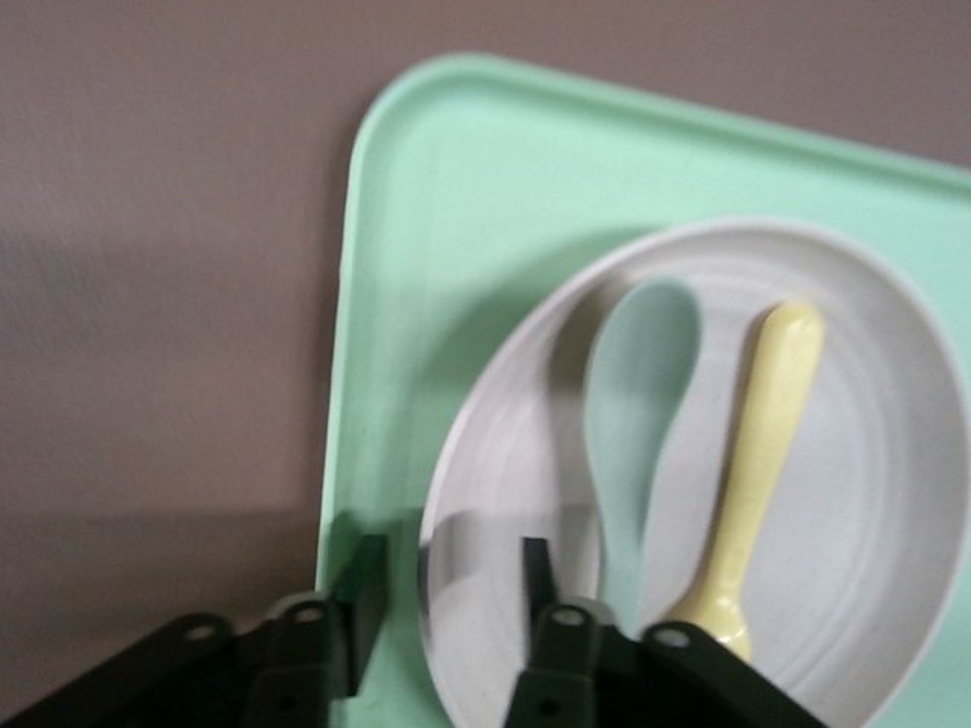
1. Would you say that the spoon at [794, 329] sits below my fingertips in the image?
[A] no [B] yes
A
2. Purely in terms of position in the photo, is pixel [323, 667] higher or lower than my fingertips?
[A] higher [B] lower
B
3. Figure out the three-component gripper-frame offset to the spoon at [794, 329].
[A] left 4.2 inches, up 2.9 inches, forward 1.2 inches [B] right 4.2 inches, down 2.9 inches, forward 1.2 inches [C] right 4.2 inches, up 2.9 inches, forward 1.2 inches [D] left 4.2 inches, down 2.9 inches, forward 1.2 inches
C
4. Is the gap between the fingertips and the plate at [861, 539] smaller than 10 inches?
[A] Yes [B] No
A
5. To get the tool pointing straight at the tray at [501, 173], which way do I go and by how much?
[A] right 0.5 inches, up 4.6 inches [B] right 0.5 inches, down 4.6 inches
A
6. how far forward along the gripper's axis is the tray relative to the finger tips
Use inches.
0.4 inches
